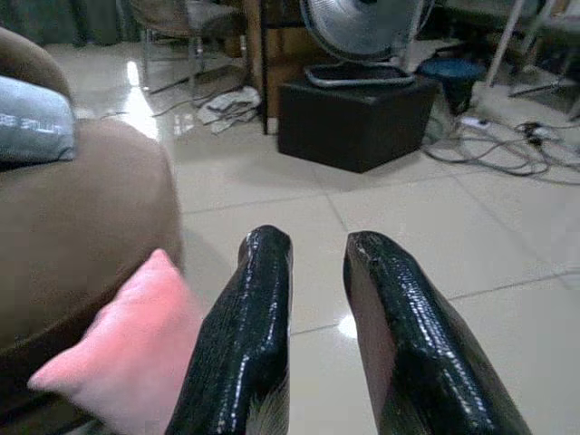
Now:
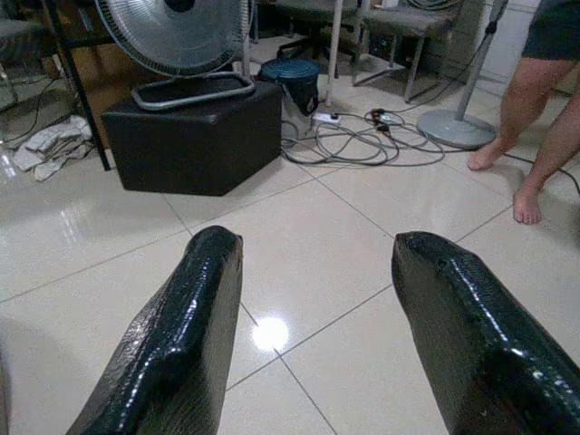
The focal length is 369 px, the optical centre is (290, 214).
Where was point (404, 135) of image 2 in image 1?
[559, 152]
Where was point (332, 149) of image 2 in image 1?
[474, 153]
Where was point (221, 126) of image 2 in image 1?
[376, 109]
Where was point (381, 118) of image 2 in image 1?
[534, 131]
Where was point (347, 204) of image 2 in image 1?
[480, 205]
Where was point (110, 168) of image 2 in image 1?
[268, 133]
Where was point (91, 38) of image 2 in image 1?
[282, 21]
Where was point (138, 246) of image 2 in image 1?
[283, 199]
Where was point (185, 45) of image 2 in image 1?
[361, 34]
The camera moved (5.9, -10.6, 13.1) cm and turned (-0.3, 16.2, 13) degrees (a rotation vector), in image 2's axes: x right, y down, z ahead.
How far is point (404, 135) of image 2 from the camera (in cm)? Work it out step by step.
In image 1: (559, 152)
Lens distortion: small
Without the rotation = (559, 152) rotated by (0.3, -16.2, -13) degrees = (407, 118)
Parallax in y = 118 - 135 = -17 px
Pixels from centre = 118 - 214 = -96 px
Depth = (focal length * move down - pixels from centre * move ahead) / parallax = (369 * (-10.6) - (-96) * 13.1) / (-17) = (-3911.4 - (-1257.6)) / (-17) = -2653.8 / (-17) = 156.1 cm
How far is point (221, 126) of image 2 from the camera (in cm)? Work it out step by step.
In image 1: (376, 109)
Lens distortion: small
Without the rotation = (376, 109) rotated by (0.3, -16.2, -13) degrees = (246, 104)
Parallax in x = 246 - 221 = 25 px
Pixels from centre = 246 - 290 = -44 px
Depth = (focal length * move right - pixels from centre * move ahead) / parallax = (369 * 5.9 - (-44) * 13.1) / 25 = (2177.1 - (-576.4)) / 25 = 2753.5 / 25 = 110.1 cm
